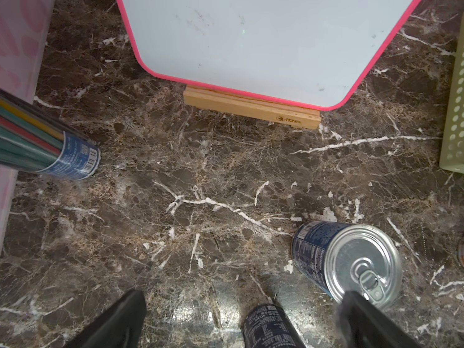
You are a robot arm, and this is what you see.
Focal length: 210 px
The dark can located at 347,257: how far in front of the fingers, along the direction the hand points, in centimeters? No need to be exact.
10 cm.
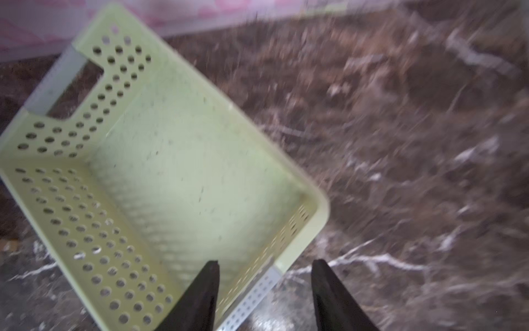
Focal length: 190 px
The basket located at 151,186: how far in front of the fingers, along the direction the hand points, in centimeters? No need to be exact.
15 cm.
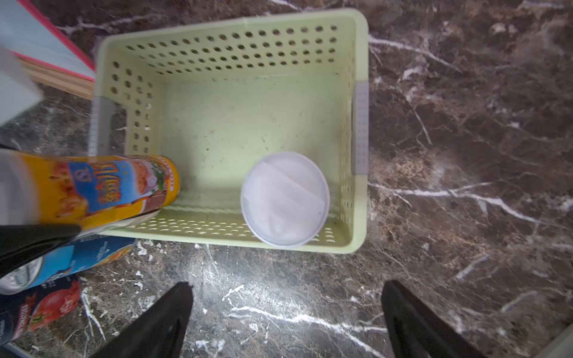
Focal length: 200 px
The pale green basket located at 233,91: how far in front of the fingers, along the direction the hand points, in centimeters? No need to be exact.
25 cm.
